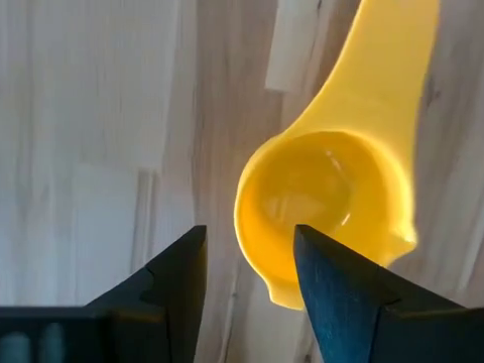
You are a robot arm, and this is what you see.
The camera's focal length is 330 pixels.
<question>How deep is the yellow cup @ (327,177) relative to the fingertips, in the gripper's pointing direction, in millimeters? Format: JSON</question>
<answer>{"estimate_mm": 58}</answer>
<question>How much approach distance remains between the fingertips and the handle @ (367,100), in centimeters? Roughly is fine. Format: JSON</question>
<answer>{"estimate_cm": 3}</answer>
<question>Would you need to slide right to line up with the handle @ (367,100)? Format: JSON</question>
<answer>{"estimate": true}</answer>
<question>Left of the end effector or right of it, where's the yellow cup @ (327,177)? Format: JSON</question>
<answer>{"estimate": "right"}</answer>
